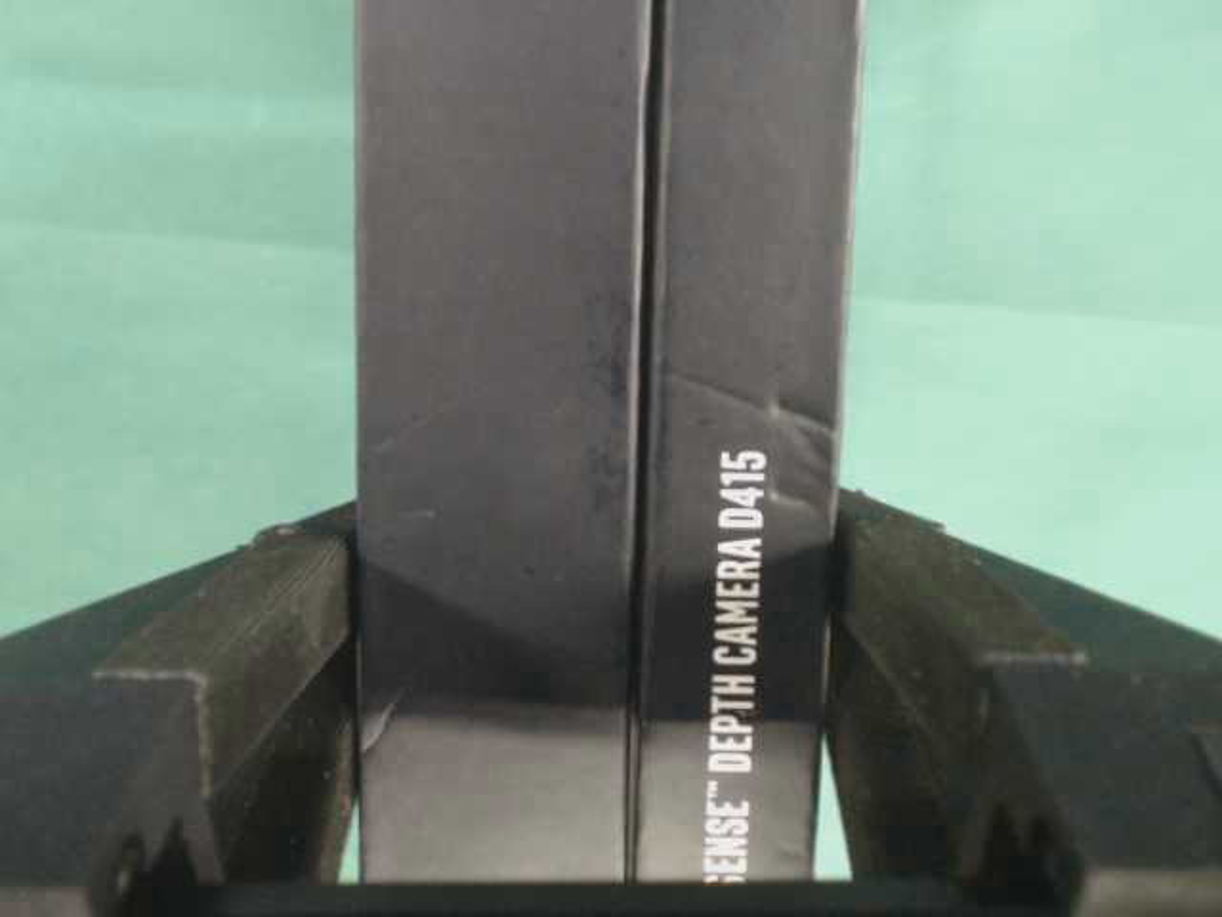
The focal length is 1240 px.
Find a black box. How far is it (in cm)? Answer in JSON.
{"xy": [503, 109], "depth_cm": 10.7}
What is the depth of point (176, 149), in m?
0.28
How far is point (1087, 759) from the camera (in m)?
0.08
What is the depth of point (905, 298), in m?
0.29
